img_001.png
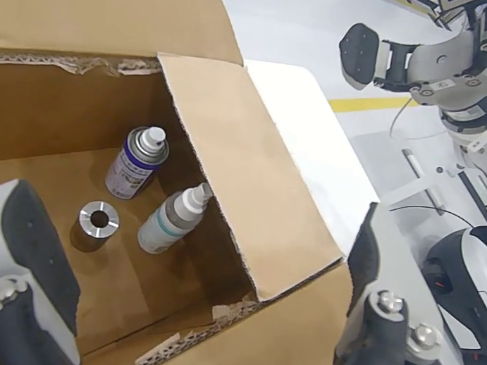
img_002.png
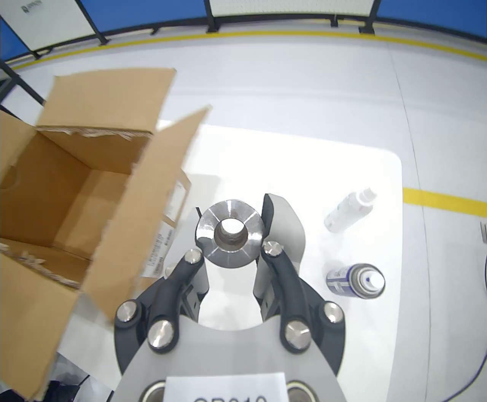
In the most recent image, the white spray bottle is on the right.
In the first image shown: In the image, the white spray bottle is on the left.
